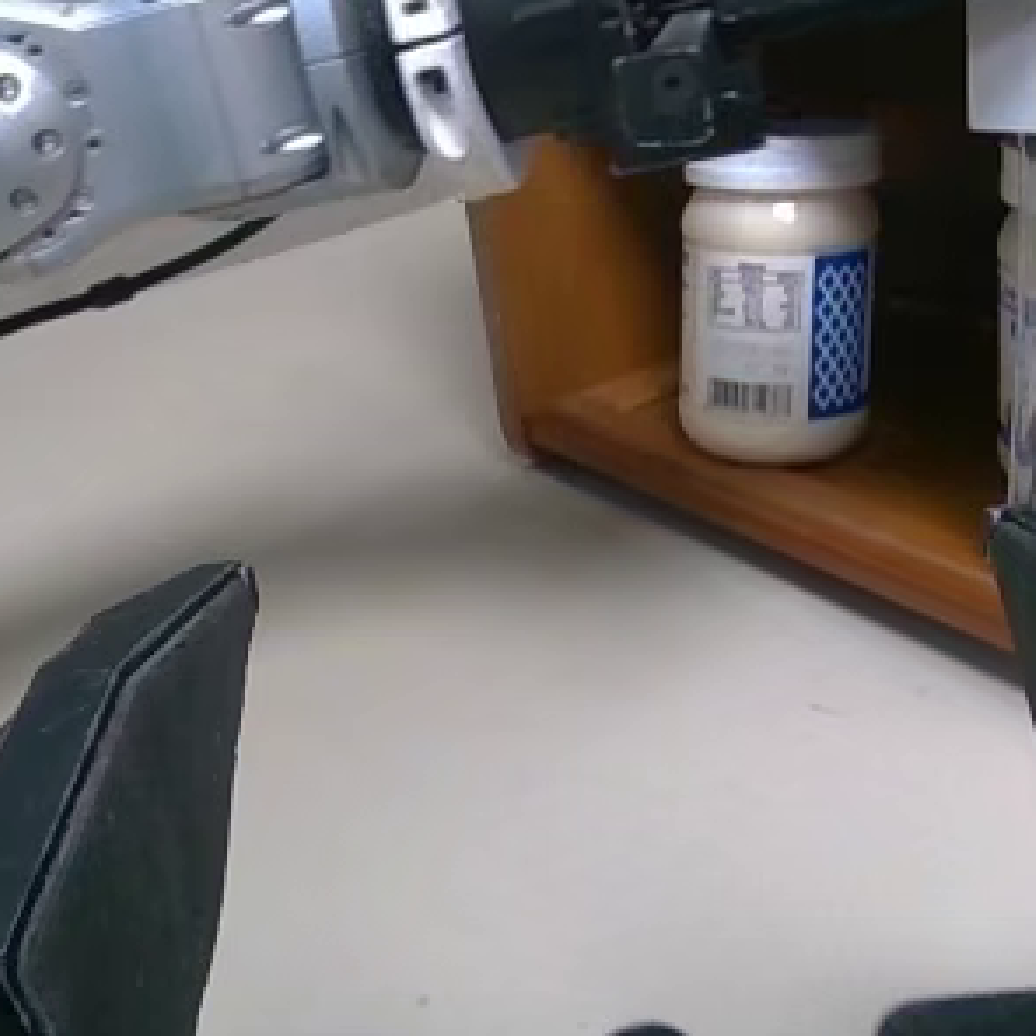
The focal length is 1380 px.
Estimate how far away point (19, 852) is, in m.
0.07
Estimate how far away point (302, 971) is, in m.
0.25
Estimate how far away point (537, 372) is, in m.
0.46
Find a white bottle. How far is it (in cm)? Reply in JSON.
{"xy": [778, 295], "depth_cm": 36.7}
